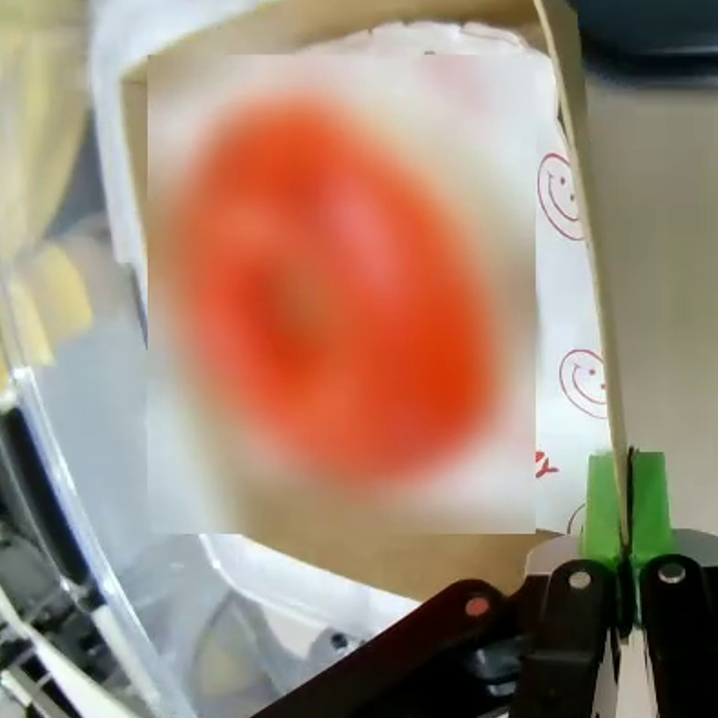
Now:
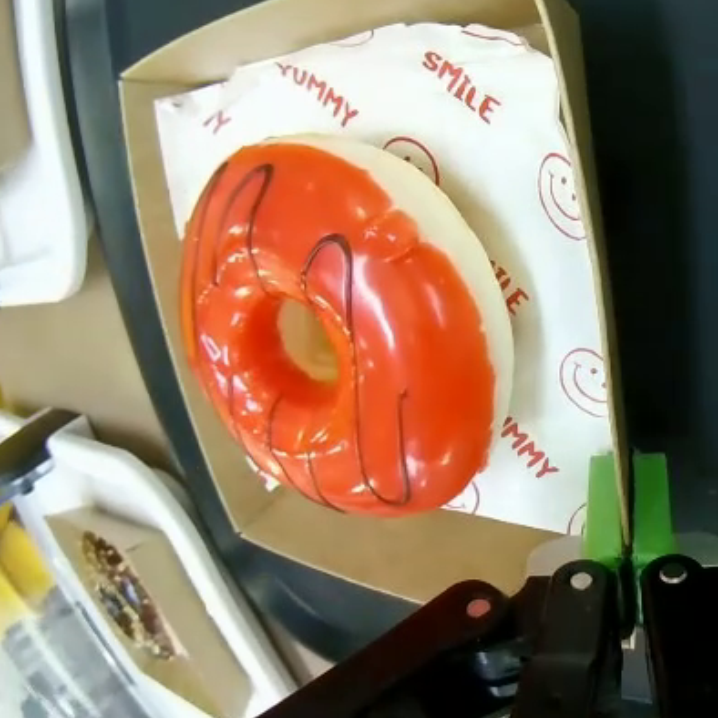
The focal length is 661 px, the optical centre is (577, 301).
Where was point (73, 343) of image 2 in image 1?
out of view
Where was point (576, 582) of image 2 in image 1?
on the gripper
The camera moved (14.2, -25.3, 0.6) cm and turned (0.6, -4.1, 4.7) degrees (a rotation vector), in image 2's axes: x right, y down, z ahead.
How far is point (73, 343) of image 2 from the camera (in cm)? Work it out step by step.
Same point in image 1: out of view, so can't triangulate
Depth by eye ≈ 27.6 cm
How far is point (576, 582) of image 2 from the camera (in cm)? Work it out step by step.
Same point in image 1: it moves with the camera, so can't triangulate
Depth by eye ≈ 9.7 cm
